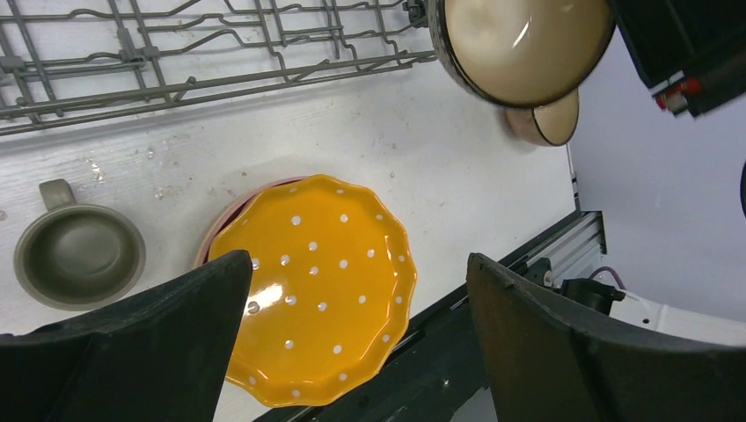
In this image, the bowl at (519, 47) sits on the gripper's right.
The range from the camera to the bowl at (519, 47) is 23 cm.
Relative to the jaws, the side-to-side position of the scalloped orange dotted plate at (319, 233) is 4 cm left.
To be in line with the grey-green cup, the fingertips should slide 21 cm left.
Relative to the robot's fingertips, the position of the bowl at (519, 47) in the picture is higher.
